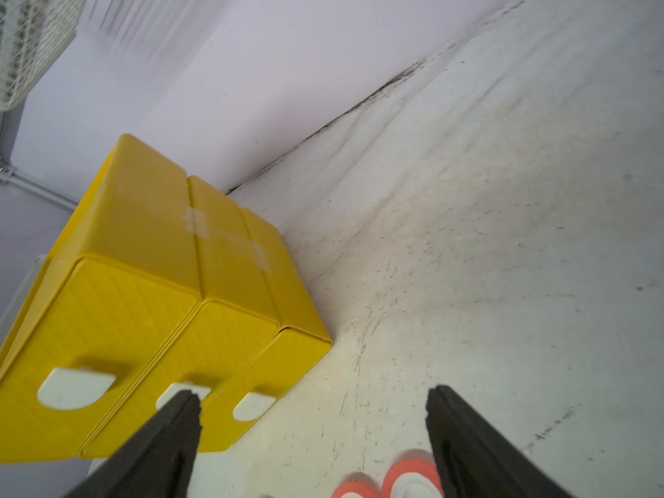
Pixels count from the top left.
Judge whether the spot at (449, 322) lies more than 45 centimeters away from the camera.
no
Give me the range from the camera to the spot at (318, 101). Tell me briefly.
About 42.7 centimeters.
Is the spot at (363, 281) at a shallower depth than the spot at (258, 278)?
no
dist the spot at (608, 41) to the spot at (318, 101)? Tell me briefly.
Close to 31.2 centimeters.
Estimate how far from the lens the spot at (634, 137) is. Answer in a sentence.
Its depth is about 21.1 centimeters.
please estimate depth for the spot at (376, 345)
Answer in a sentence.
The camera is 26.6 centimeters from the spot at (376, 345).
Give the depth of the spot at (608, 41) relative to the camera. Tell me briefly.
Approximately 24.6 centimeters.
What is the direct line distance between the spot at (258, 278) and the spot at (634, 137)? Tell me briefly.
Roughly 30.1 centimeters.
